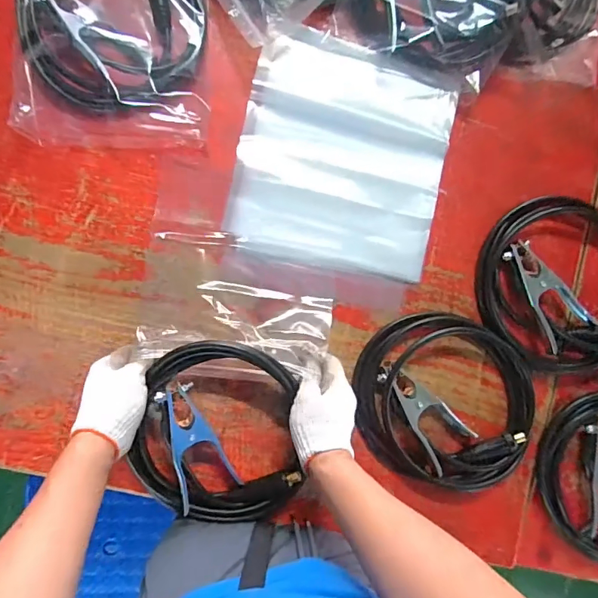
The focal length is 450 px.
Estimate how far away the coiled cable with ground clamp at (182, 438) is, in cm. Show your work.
Opposite edges: (215, 341), (215, 522)
Actual size: about 22.8 cm
Apparent size = 522 - 341 = 181 px
Depth = focal length * actual size / apparent size = 450 * 22.8 / 181 = 56.7 cm
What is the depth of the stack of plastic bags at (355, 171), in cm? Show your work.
Opposite edges: (362, 49), (313, 265)
Actual size: about 30.5 cm
Apparent size = sqrt((362 - 313)^2 + (265 - 49)^2) = 221 px
Depth = focal length * actual size / apparent size = 450 * 30.5 / 221 = 62.1 cm
